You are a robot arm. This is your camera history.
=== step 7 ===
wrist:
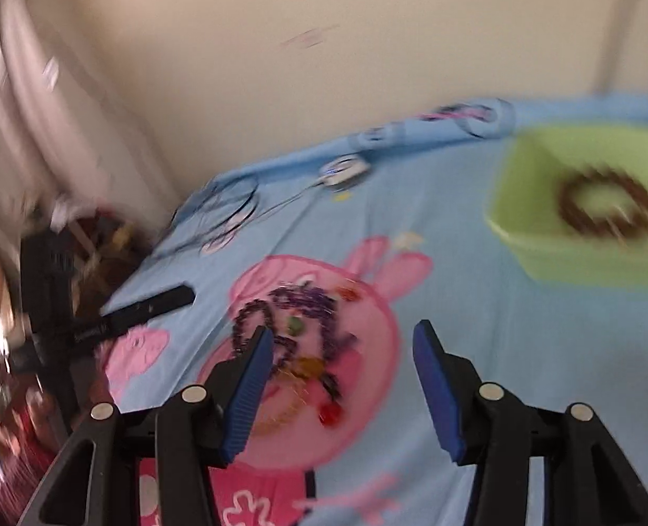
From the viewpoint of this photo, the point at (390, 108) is 0.43 m away.
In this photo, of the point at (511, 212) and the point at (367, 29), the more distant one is the point at (367, 29).
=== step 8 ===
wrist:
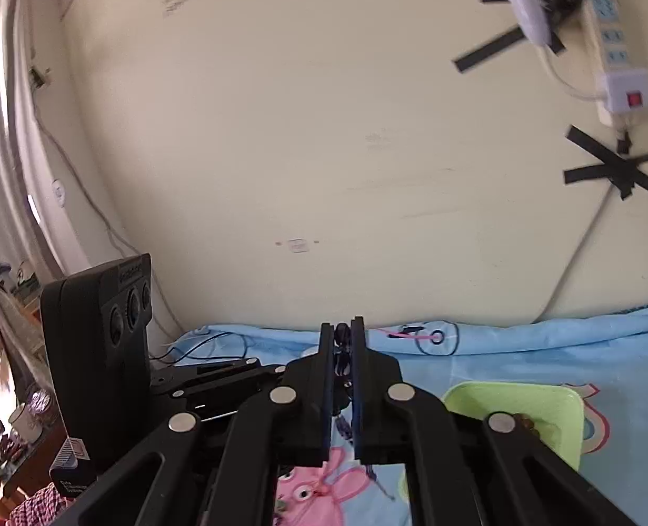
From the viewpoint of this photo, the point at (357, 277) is 0.53 m away.
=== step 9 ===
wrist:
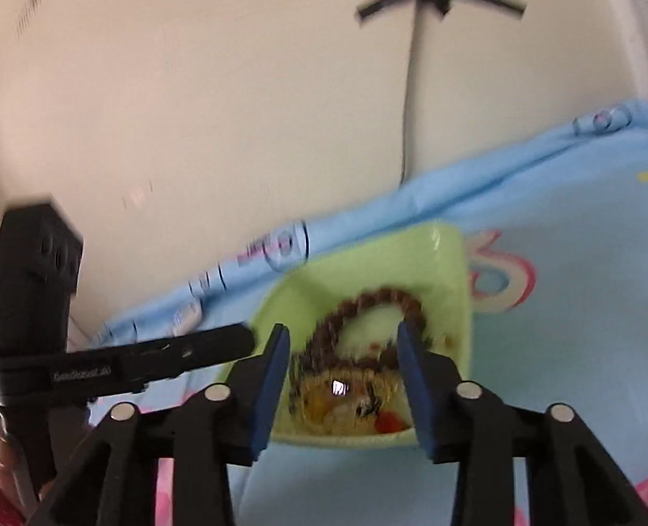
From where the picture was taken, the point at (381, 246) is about 0.26 m away.
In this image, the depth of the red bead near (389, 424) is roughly 0.17 m.
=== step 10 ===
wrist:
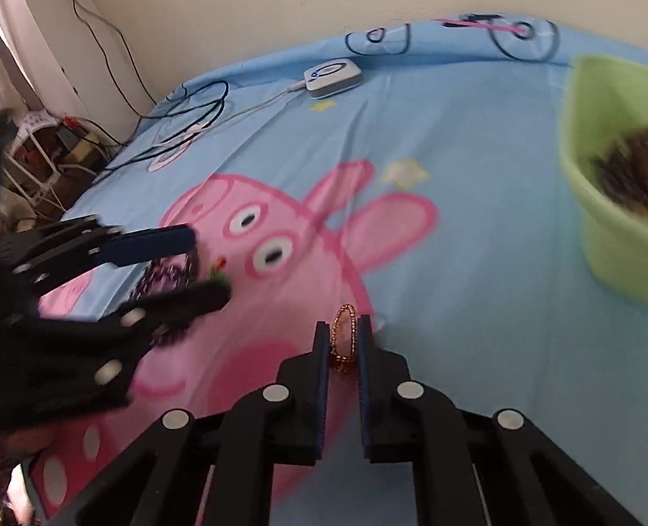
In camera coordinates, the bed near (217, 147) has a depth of 0.31 m.
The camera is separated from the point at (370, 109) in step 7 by 0.44 m.
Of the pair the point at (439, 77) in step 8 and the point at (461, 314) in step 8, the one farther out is the point at (461, 314) in step 8.
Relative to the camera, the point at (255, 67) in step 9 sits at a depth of 0.32 m.
